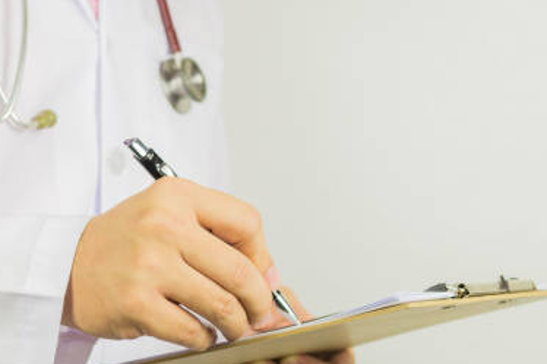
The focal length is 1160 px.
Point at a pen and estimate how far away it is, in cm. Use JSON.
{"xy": [168, 171], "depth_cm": 69.0}
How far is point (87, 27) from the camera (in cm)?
82.6
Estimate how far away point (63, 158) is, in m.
0.789
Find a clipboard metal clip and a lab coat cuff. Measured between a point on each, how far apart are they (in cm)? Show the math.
Clipboard metal clip: pixel (484, 287), depth: about 64.6 cm
Lab coat cuff: pixel (44, 329), depth: about 60.5 cm
Gap in the image plane: about 23.9 cm
Depth gap = 64.6 - 60.5 = 4.1 cm
Total distance = sqrt(gap in the image plane^2 + depth gap^2) = sqrt(23.9^2 + 4.1^2) = 24.2 cm
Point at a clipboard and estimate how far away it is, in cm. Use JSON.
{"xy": [312, 338], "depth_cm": 67.9}
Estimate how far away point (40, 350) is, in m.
0.608
